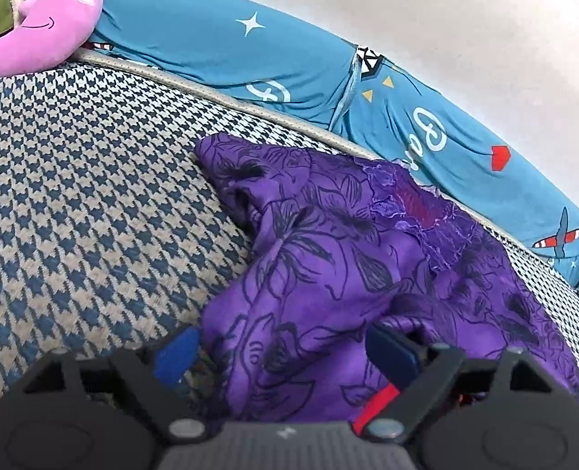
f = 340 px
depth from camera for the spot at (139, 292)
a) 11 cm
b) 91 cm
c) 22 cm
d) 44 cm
c) 22 cm
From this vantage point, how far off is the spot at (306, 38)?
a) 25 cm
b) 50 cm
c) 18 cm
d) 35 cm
b) 50 cm
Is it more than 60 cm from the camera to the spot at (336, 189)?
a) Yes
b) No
b) No
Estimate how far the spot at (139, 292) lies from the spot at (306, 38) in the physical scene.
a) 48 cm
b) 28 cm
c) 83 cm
a) 48 cm
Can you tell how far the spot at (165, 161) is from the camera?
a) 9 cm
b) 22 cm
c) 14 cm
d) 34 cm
d) 34 cm
